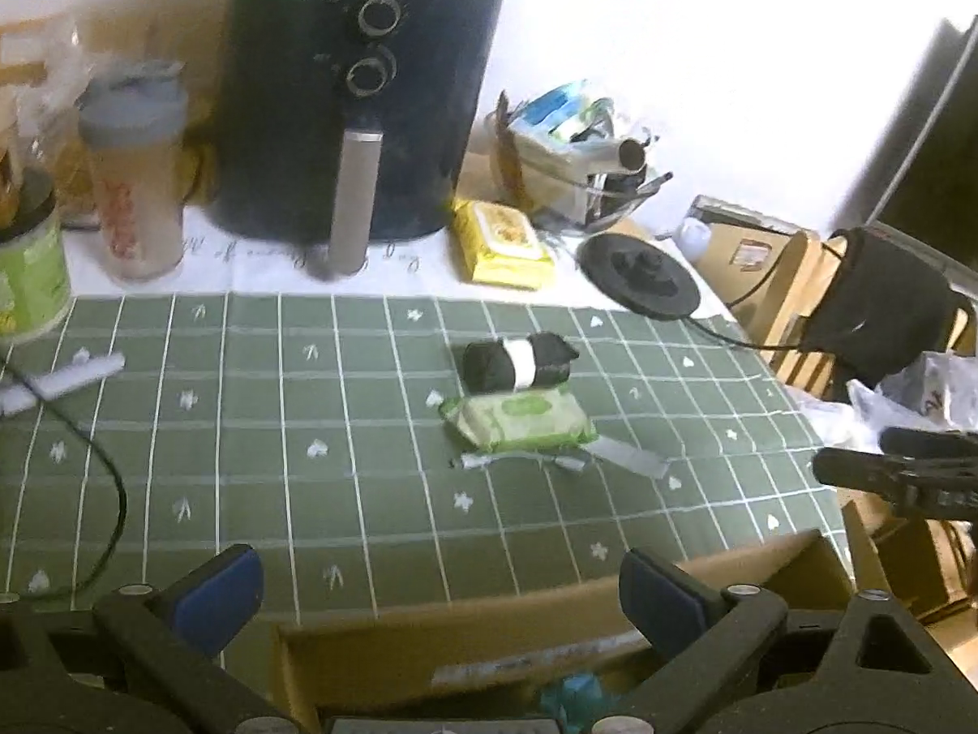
> The green wet-wipe pack at 518,422 stays where it is. Does the black air fryer need to move up or down in the image to get there?
down
> So the gripper opens to 8cm. Is the yellow wipe pack at 499,243 too wide for it?
yes
> quick one: does the cardboard box at 448,645 move right or left to get to the grey strip?
right
> With respect to the image's vertical axis, is the cardboard box at 448,645 displaced down or up from the yellow wipe pack at 499,243?
down
> Which direction, right or left, gets the green checked cloth at 286,442 over to the green wet-wipe pack at 518,422?
right
